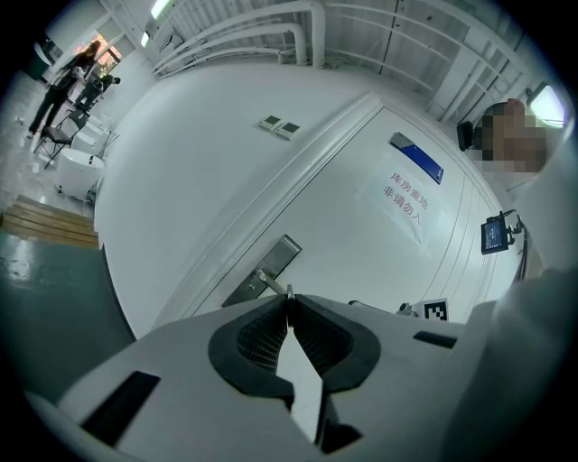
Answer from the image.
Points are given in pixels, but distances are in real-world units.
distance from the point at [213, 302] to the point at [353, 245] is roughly fifty-one centimetres
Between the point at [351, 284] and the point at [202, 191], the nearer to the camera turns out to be the point at [351, 284].
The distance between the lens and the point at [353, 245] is forty centimetres.
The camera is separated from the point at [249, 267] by forty-two centimetres.
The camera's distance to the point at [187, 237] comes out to forty-seven centimetres.
